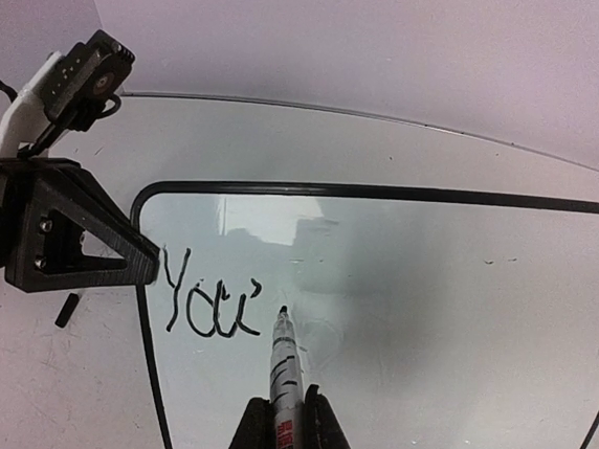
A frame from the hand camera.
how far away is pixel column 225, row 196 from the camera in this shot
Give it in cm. About 15.8 cm.
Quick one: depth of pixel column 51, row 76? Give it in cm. About 14.0 cm.
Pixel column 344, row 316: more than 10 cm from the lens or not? Yep.
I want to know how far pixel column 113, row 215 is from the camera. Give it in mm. About 171 mm.
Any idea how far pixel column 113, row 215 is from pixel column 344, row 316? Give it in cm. About 12.7 cm.
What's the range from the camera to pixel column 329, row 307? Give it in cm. About 16.5 cm.
